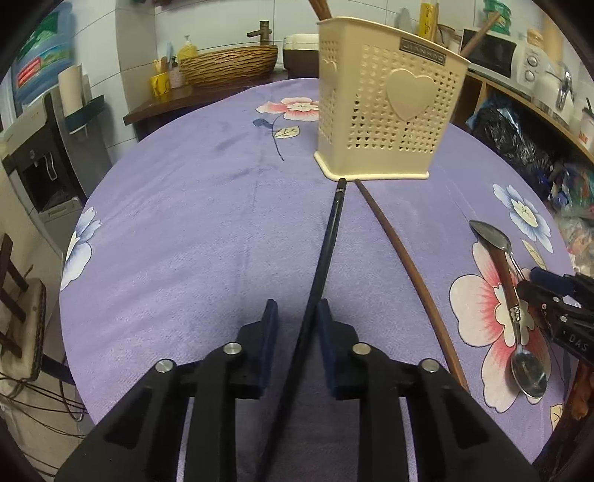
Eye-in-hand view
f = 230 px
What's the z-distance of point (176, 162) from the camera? Roughly 238 mm.
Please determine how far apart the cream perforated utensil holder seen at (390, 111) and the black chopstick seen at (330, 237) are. Roughly 126 mm.
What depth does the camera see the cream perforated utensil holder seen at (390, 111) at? Roughly 161 mm.
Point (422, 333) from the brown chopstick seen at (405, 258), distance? Roughly 56 mm.
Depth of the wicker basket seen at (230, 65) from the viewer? Roughly 547 mm.
